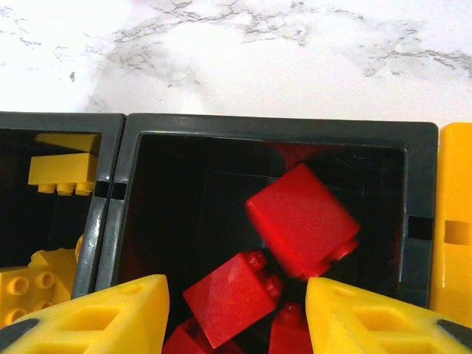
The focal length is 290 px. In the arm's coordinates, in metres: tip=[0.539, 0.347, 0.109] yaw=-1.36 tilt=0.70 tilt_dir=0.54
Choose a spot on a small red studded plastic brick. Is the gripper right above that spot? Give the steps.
Small red studded plastic brick: pixel (289, 333)
Going straight down, the gripper lands at: (268, 275)
Error right in the picture ≈ 0.010 m
Error up in the picture ≈ -0.026 m
Picture right, in the arm's axes = (cos(yaw), sin(yaw)) = (cos(-1.36), sin(-1.36)) = (0.209, -0.978)
Picture up, in the arm's axes = (-sin(yaw), cos(yaw)) = (0.978, 0.209)
Move = error right · picture right + error up · picture up = 0.010 · (0.209, -0.978) + (-0.026) · (0.978, 0.209) = (-0.023, -0.015) m
Target = tip + move = (0.539, 0.347) + (-0.023, -0.015) = (0.516, 0.332) m
Length of the move = √((-0.023)² + (-0.015)²) = 0.027 m
Lined up (within 0.02 m)? 0.027 ≥ 0.02, so no
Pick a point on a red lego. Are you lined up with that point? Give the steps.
Red lego: pixel (305, 226)
Going straight down, the gripper lands at: (268, 275)
Error right in the picture ≈ 0.020 m
Error up in the picture ≈ 0.023 m
Picture right, in the arm's axes = (cos(yaw), sin(yaw)) = (cos(-1.36), sin(-1.36)) = (0.209, -0.978)
Picture up, in the arm's axes = (-sin(yaw), cos(yaw)) = (0.978, 0.209)
Move = error right · picture right + error up · picture up = 0.020 · (0.209, -0.978) + 0.023 · (0.978, 0.209) = (0.027, -0.015) m
Target = tip + move = (0.539, 0.347) + (0.027, -0.015) = (0.566, 0.332) m
Length of the move = √(0.027² + (-0.015)²) = 0.031 m
Lined up (within 0.02 m)? 0.031 ≥ 0.02, so no
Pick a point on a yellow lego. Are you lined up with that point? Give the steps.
Yellow lego: pixel (69, 172)
Going straight down, the gripper lands at: (268, 275)
Error right in the picture ≈ -0.126 m
Error up in the picture ≈ 0.061 m
Picture right, in the arm's axes = (cos(yaw), sin(yaw)) = (cos(-1.36), sin(-1.36)) = (0.209, -0.978)
Picture up, in the arm's axes = (-sin(yaw), cos(yaw)) = (0.978, 0.209)
Move = error right · picture right + error up · picture up = -0.126 · (0.209, -0.978) + 0.061 · (0.978, 0.209) = (0.033, 0.136) m
Target = tip + move = (0.539, 0.347) + (0.033, 0.136) = (0.572, 0.483) m
Length of the move = √(0.033² + 0.136²) = 0.140 m
Lined up (within 0.02 m)? 0.140 ≥ 0.02, so no
